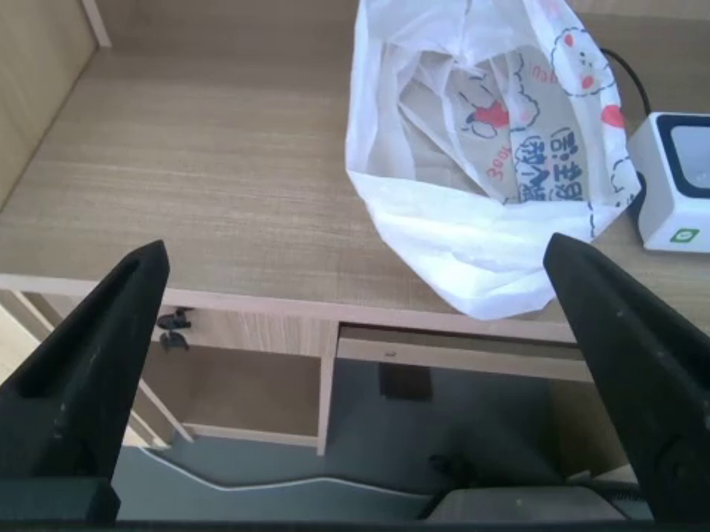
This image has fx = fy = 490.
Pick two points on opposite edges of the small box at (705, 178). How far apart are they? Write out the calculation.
True size ≈ 12.2 cm
Endpoints: (705, 116), (705, 251)
Size in pixels = 251 − 116 = 135 px
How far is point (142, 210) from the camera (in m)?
0.450
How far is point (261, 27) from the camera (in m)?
0.625
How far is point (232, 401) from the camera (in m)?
0.958
